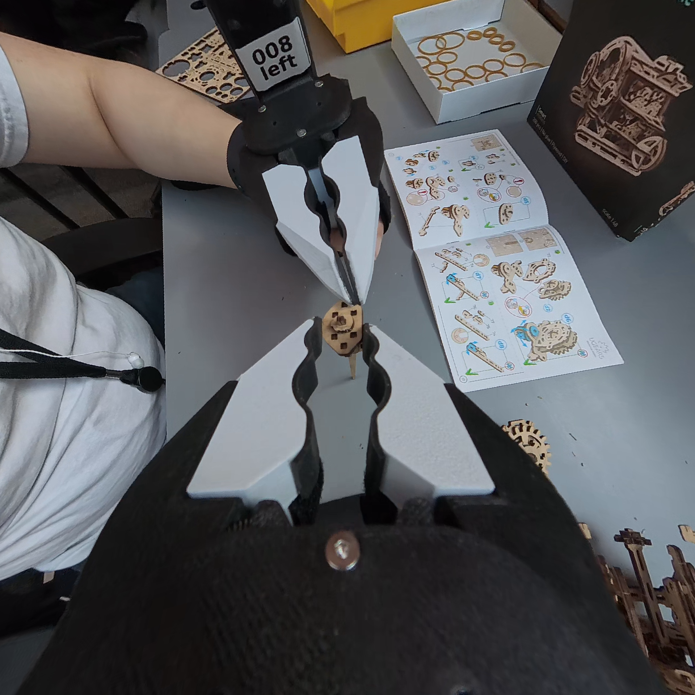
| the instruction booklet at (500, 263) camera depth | 283 mm |
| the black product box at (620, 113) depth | 256 mm |
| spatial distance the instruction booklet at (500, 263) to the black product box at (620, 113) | 156 mm |
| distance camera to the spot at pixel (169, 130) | 287 mm |
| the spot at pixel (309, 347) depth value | 114 mm |
